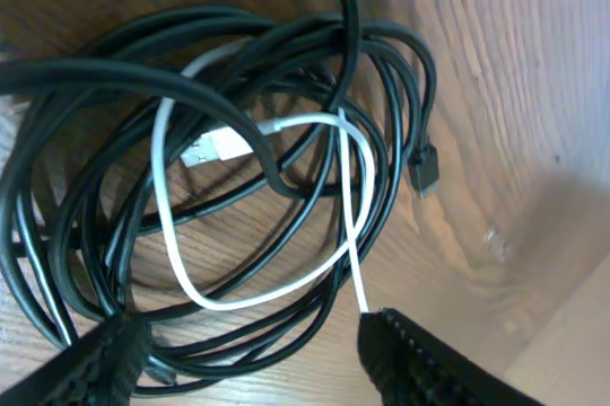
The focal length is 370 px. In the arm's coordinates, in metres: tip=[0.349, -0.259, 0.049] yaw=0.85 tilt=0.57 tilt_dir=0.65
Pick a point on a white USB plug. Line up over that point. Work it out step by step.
White USB plug: at (211, 149)
Where the gripper would land: (174, 231)
Offset right in the image ≈ 0.015 m
Offset up in the image ≈ 0.029 m
Image right, in the arm's axes = (cos(yaw), sin(yaw)) = (cos(0.85), sin(0.85)) = (0.660, 0.751)
Image up, in the arm's axes = (-sin(yaw), cos(yaw)) = (-0.751, 0.660)
Move = offset right × image right + offset up × image up = 0.015 × (0.660, 0.751) + 0.029 × (-0.751, 0.660) = (-0.012, 0.030) m
New position = tip + move = (0.349, -0.259) + (-0.012, 0.030) = (0.337, -0.229) m
Distance to move = √((-0.012)² + 0.030²) = 0.032 m
Lined up to begin with (within 0.02 m)? 0.032 ≥ 0.02, so no
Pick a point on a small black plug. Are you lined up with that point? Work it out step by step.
Small black plug: at (426, 169)
Where the gripper would land: (174, 231)
Offset right in the image ≈ 0.140 m
Offset up in the image ≈ -0.010 m (measured in the arm's xy plane; from this camera angle, the point appears above the landing spot)
Image right, in the arm's axes = (cos(yaw), sin(yaw)) = (cos(0.85), sin(0.85)) = (0.660, 0.751)
Image up, in the arm's axes = (-sin(yaw), cos(yaw)) = (-0.751, 0.660)
Move = offset right × image right + offset up × image up = 0.140 × (0.660, 0.751) + (-0.010) × (-0.751, 0.660) = (0.100, 0.099) m
New position = tip + move = (0.349, -0.259) + (0.100, 0.099) = (0.449, -0.160) m
Distance to move = √(0.100² + 0.099²) = 0.141 m
Lined up (within 0.02 m)? 0.141 ≥ 0.02, so no
